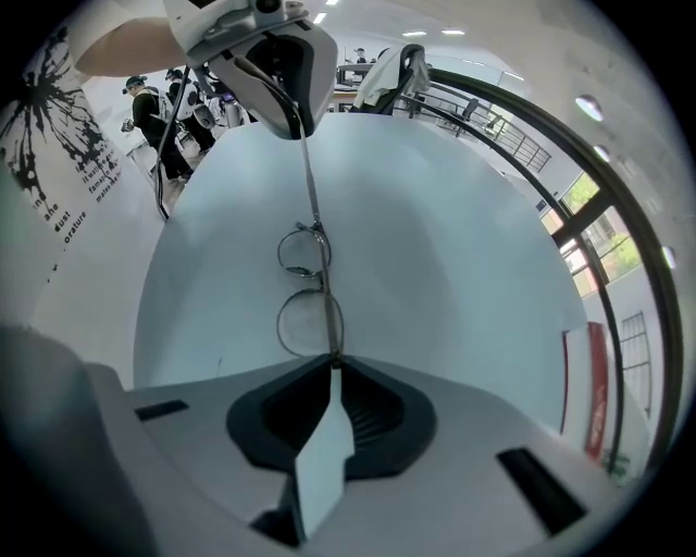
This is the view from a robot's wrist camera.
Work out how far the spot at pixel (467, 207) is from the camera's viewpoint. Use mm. About 229 millimeters.
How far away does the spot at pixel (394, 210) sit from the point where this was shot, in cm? About 21.0 centimeters.
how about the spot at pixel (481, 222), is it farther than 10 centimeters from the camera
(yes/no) Yes.
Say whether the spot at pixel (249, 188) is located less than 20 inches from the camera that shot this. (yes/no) Yes.
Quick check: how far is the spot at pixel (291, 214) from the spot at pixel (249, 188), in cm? About 10.8 centimeters.
